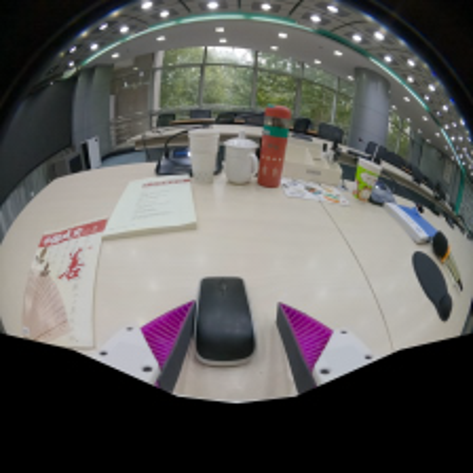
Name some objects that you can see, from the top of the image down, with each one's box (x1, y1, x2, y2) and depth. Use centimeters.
1. red bottle: [258, 106, 291, 188], 38.8 cm
2. white lidded mug: [188, 129, 220, 184], 40.0 cm
3. white paper cup: [188, 129, 220, 154], 39.3 cm
4. white lidded mug: [224, 131, 260, 184], 43.7 cm
5. beige box: [283, 144, 342, 186], 53.5 cm
6. white paper cup: [190, 152, 217, 184], 43.6 cm
7. white booklet: [103, 175, 196, 239], 35.7 cm
8. sticker sheet: [281, 177, 348, 205], 49.4 cm

